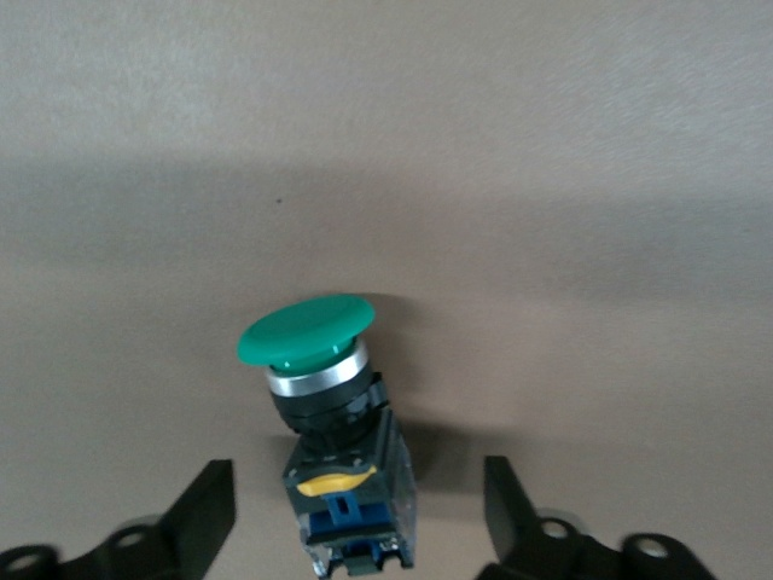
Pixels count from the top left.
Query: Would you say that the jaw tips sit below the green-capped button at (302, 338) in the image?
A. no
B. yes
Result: B
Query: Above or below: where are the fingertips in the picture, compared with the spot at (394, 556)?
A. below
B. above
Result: B
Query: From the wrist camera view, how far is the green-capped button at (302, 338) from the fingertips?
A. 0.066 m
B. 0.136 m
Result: A
